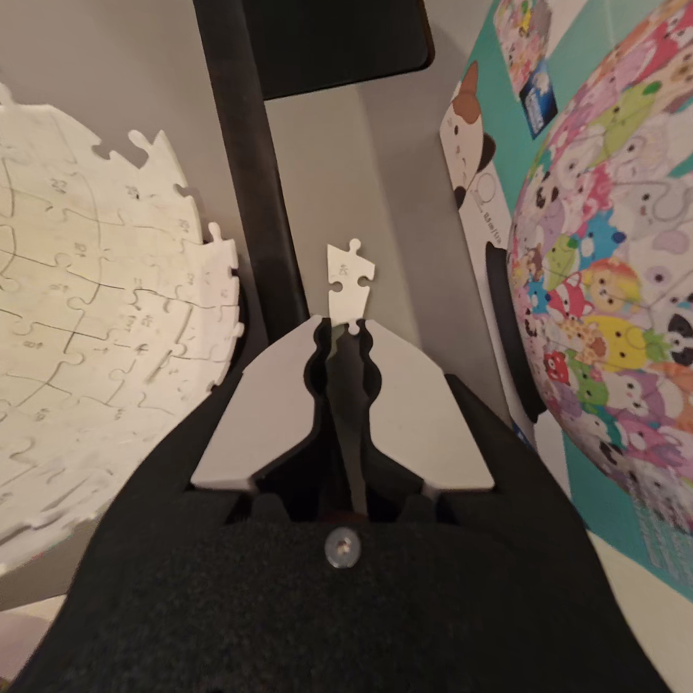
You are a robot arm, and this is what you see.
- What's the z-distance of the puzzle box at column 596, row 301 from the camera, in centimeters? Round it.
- 9 centimeters
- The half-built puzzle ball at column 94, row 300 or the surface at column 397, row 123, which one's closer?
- the half-built puzzle ball at column 94, row 300
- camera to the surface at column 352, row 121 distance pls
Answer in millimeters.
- 153 millimeters
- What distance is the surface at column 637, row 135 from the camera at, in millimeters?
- 66 millimeters
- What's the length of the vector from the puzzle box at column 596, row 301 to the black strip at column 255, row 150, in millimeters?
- 163 millimeters
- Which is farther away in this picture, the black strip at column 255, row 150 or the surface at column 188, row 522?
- the black strip at column 255, row 150
